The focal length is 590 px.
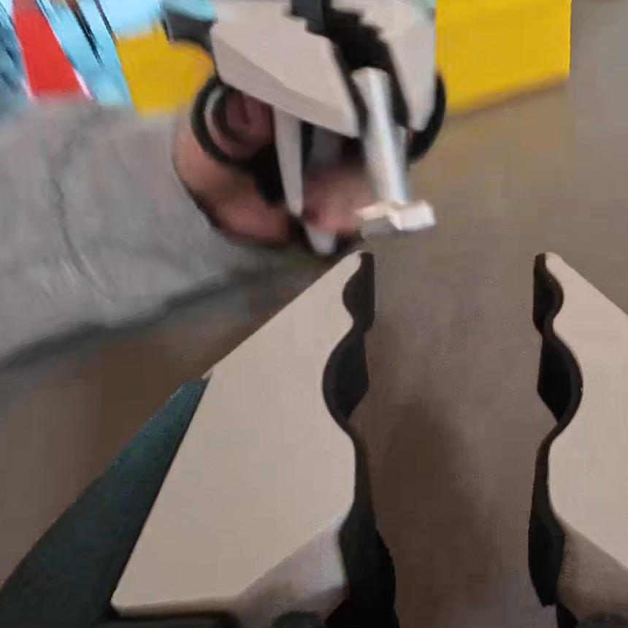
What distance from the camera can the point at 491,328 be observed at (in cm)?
24.1

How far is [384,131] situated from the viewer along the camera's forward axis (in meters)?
0.14

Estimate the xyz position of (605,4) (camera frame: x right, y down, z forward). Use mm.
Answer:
(258, -275, 470)

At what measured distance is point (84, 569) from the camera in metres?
0.07

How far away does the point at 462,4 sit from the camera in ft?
1.15

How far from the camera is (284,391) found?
0.314 ft

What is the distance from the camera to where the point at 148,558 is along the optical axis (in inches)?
2.92

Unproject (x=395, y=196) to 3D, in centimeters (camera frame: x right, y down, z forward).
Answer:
(2.1, -2.8, 14.0)

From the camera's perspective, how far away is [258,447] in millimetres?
87

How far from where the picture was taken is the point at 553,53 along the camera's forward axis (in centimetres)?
37.1

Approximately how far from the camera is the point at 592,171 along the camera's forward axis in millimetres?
295
